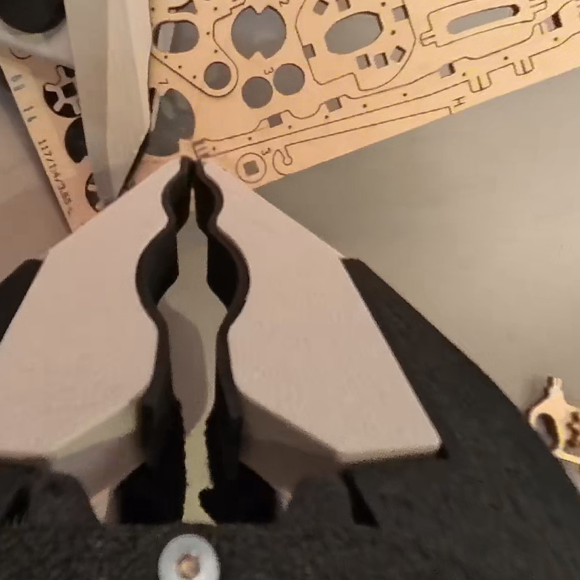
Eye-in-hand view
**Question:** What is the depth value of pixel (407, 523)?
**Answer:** 6.4 cm

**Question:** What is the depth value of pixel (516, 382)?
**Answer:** 24.5 cm

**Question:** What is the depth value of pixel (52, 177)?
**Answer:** 15.1 cm

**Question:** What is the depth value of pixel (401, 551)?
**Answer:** 5.8 cm

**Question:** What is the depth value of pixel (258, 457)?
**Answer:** 7.6 cm

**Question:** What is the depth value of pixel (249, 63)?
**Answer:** 14.3 cm

